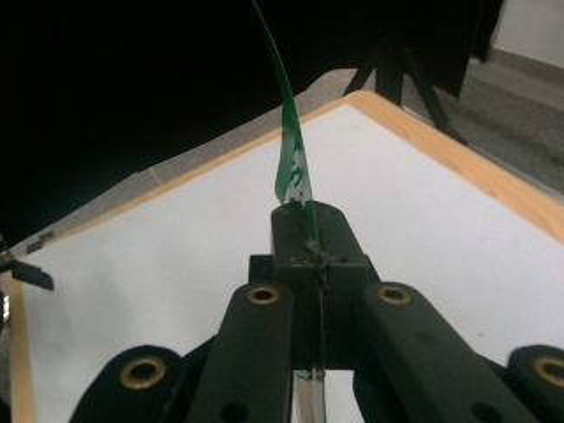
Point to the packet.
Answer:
(291, 166)

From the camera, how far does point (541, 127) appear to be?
4.513 ft

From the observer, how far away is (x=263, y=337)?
0.060m

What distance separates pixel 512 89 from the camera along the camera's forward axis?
5.054 ft

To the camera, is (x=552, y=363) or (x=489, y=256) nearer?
(x=552, y=363)

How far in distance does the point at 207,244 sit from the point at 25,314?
0.216 m

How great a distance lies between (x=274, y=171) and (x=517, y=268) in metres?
0.291

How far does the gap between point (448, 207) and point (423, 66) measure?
45.53 inches

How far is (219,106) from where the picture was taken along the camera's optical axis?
0.996 m

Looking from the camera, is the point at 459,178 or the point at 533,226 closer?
the point at 533,226

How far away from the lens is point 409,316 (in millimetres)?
65

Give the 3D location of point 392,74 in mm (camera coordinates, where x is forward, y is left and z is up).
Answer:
(1462, -417, 518)

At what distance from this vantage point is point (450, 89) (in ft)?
4.481

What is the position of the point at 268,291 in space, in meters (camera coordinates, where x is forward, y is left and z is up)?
(0.072, 0.003, -0.015)

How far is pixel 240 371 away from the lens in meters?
0.053

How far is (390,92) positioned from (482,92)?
0.385m

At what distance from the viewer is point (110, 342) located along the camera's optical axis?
37.8 cm

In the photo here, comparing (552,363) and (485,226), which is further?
(485,226)
